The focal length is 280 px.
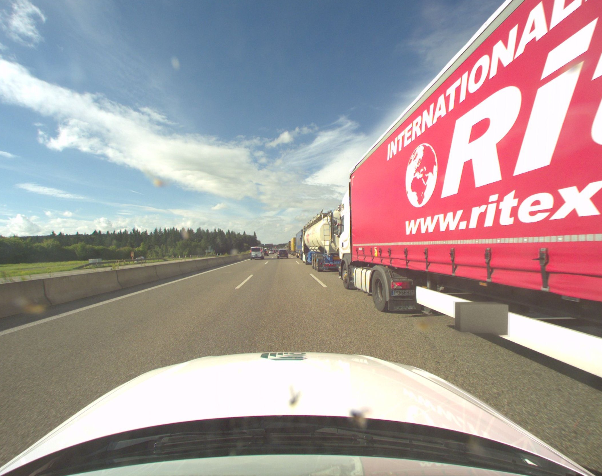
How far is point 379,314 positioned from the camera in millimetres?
6339

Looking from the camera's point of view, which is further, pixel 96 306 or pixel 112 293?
pixel 112 293

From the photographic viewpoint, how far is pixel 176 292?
32.0ft

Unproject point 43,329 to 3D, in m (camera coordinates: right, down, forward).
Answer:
(-5.10, 1.79, 5.03)

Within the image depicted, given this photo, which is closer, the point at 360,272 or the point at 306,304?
the point at 306,304

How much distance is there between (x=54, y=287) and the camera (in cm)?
774

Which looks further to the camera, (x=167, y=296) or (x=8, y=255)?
(x=8, y=255)

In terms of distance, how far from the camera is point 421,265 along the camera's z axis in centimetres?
465

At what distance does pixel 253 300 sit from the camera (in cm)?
818

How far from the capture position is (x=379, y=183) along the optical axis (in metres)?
6.54

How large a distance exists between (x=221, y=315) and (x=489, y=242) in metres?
5.31

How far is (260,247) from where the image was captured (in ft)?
135

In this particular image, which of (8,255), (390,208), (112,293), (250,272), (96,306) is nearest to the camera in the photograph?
(390,208)

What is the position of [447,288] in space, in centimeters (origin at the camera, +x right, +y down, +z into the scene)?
(266, 91, 524)

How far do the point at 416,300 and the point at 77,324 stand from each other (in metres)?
6.86

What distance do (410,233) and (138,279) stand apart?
12.2 meters

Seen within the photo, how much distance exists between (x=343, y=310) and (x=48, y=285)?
8497 millimetres

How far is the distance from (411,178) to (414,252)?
4.21 feet

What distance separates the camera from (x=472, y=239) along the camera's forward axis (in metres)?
3.63

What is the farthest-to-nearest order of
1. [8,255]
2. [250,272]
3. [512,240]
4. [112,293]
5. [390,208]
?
[8,255] → [250,272] → [112,293] → [390,208] → [512,240]

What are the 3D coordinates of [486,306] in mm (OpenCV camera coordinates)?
(3957, 1469, 6223)

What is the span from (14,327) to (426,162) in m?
8.48

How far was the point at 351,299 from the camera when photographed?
823 centimetres
